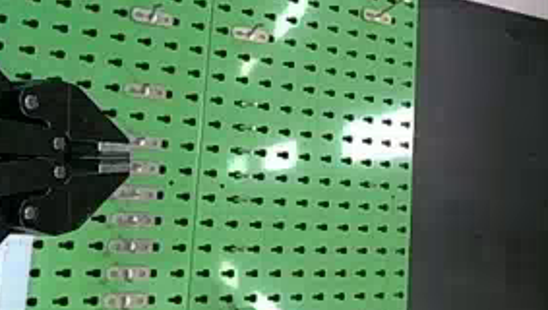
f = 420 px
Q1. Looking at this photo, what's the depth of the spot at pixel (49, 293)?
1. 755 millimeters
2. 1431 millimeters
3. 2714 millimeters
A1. 1

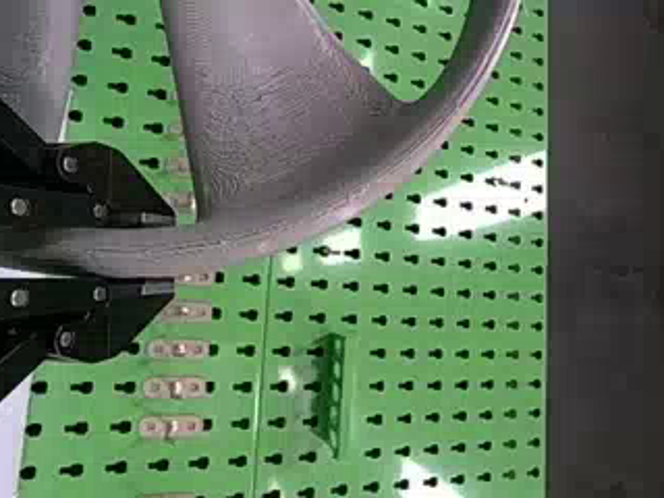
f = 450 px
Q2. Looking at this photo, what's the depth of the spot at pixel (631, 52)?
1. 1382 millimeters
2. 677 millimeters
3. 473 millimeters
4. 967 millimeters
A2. 4

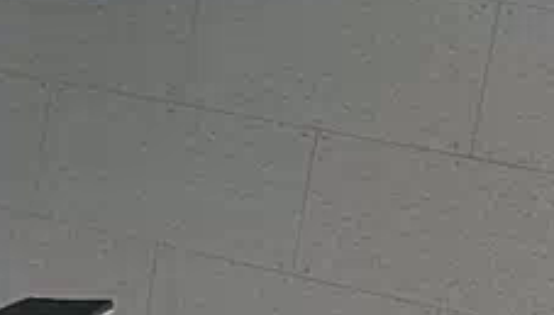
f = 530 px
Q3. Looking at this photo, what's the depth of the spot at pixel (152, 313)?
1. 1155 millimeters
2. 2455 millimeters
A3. 1

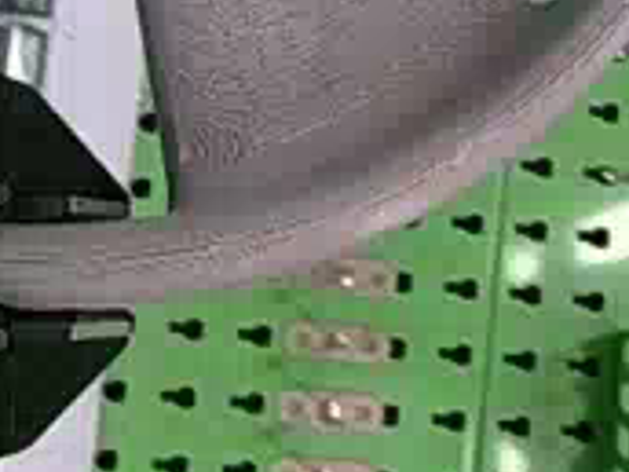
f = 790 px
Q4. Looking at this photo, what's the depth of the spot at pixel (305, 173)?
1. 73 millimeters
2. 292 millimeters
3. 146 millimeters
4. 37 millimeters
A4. 3

